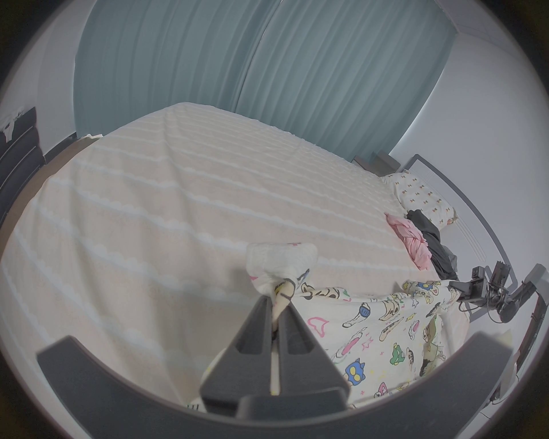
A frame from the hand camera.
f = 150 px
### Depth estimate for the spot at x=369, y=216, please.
~48.8 cm

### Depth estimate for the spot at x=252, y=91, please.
~82.8 cm

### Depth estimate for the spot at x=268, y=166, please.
~42.0 cm

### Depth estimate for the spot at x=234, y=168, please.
~34.4 cm

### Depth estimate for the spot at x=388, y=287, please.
~26.8 cm

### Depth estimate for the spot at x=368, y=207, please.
~54.0 cm

